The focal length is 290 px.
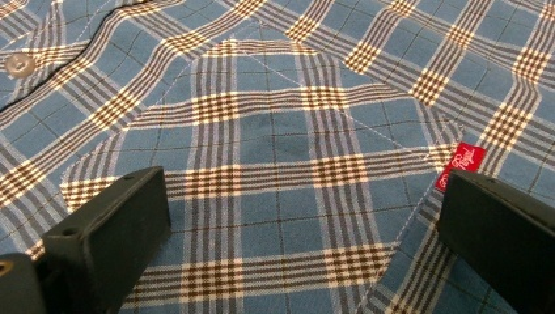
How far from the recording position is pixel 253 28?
0.14 meters

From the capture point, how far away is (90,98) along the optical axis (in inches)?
4.66

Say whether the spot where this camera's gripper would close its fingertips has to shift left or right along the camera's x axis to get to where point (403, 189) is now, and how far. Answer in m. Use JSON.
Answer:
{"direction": "right", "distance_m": 0.035}

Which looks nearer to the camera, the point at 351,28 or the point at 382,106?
the point at 382,106

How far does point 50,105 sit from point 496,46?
0.20 m

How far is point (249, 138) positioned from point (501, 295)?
0.09m

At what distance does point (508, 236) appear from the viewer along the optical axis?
0.209 ft

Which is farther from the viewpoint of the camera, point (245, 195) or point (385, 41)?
point (385, 41)

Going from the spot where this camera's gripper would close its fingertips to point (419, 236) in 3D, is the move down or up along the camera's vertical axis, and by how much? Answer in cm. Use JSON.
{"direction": "down", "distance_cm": 2.0}

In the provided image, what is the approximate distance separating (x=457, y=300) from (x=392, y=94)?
0.252 feet

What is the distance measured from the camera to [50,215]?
96 mm

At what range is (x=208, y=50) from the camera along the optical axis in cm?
12.6

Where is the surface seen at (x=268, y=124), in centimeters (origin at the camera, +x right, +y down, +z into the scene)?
(-0.3, -1.2, 11.0)

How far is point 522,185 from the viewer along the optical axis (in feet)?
0.33

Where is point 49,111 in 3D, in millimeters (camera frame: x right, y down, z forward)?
(-94, -18, 116)

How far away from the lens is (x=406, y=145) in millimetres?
107

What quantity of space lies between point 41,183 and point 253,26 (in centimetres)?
11.0

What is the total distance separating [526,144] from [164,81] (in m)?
0.14

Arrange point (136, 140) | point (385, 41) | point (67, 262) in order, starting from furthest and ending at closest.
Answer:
point (385, 41)
point (136, 140)
point (67, 262)

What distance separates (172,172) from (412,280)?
0.289 feet

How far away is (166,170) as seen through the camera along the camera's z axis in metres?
0.10

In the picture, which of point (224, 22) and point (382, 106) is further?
point (224, 22)

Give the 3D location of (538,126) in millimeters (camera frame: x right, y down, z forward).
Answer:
(101, -12, 109)

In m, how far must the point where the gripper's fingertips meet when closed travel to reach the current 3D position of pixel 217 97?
0.04

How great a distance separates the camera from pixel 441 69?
123mm

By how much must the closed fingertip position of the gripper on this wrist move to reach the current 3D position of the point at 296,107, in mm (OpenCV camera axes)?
(-1, -26, 1)

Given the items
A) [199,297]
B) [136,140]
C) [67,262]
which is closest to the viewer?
[67,262]
